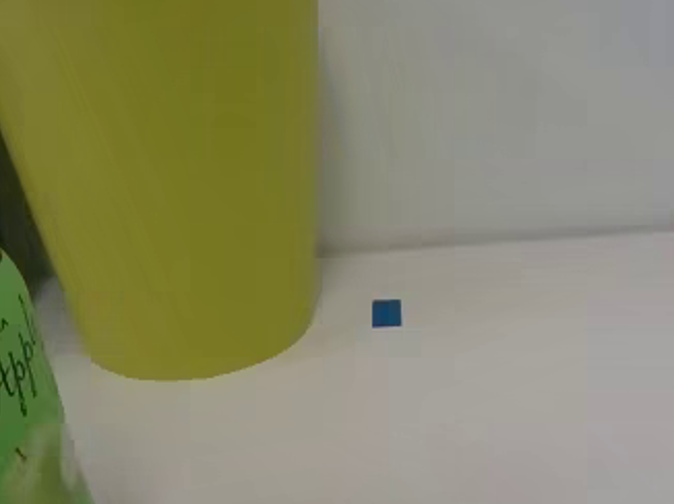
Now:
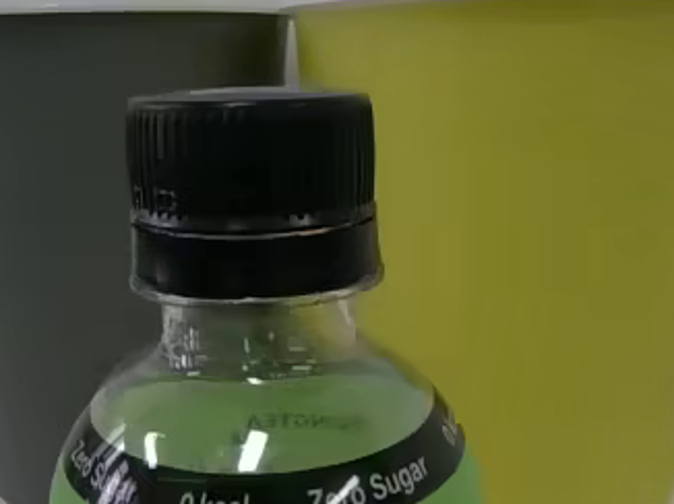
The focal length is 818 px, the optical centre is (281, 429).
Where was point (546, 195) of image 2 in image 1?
[139, 94]
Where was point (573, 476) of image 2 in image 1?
[220, 287]
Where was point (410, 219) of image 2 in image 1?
[55, 123]
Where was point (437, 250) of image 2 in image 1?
[79, 143]
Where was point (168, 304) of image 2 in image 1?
out of view
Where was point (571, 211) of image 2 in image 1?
[159, 103]
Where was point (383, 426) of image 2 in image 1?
out of view
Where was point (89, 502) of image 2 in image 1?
out of view
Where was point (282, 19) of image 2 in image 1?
out of view
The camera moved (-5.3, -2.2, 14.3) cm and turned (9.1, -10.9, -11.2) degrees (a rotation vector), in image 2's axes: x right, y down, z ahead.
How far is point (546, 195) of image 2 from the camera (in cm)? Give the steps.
In image 1: (139, 94)
Lens distortion: small
With the camera's turn undone = (139, 94) rotated by (-9.1, 10.9, 11.2) degrees = (350, 234)
Parallax in x = 350 - 546 = -196 px
Pixels from centre = 350 - 281 = 69 px
Depth = (focal length * move right - pixels from centre * move ahead) / parallax = (818 * (-5.3) - 69 * 14.3) / (-196) = (-4335.4 - 986.7) / (-196) = -5322.1 / (-196) = 27.2 cm
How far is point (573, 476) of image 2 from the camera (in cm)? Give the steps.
In image 1: (220, 287)
Lens distortion: small
With the camera's turn undone = (220, 287) rotated by (-9.1, 10.9, 11.2) degrees = (391, 424)
Parallax in x = 391 - 573 = -182 px
Pixels from centre = 391 - 281 = 110 px
Depth = (focal length * move right - pixels from centre * move ahead) / parallax = (818 * (-5.3) - 110 * 14.3) / (-182) = (-4335.4 - 1573) / (-182) = -5908.4 / (-182) = 32.5 cm
